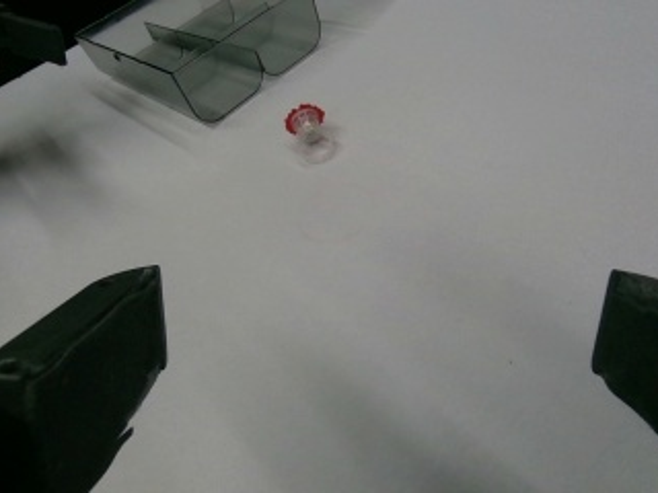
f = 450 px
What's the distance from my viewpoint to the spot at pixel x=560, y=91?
About 22.2 cm from the camera.

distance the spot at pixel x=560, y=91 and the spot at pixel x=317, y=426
Looks like 19.7 cm.

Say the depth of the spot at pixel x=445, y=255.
Looks like 18.2 cm.

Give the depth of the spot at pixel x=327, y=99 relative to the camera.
It's about 28.2 cm away.

